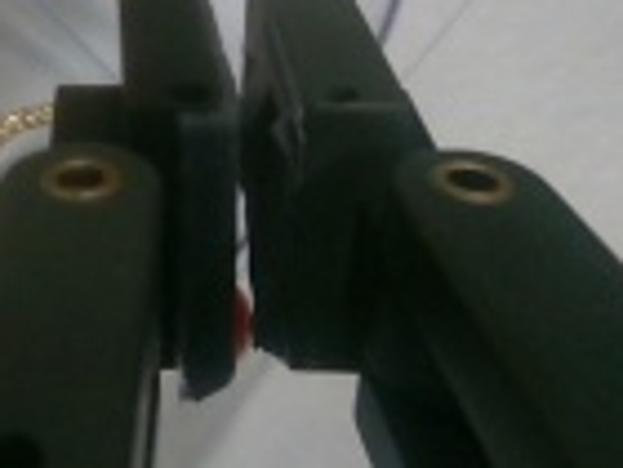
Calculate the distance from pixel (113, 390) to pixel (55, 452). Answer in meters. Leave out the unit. 0.006
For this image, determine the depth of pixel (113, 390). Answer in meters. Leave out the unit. 0.059
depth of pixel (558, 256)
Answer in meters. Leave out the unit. 0.075
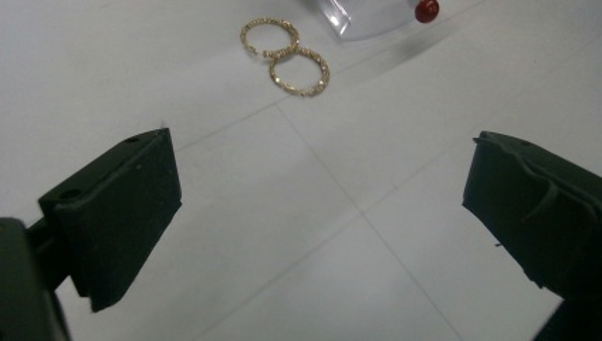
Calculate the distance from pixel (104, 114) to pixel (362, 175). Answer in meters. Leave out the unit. 0.163
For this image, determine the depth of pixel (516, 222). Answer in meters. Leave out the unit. 0.075
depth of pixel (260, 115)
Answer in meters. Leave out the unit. 0.203
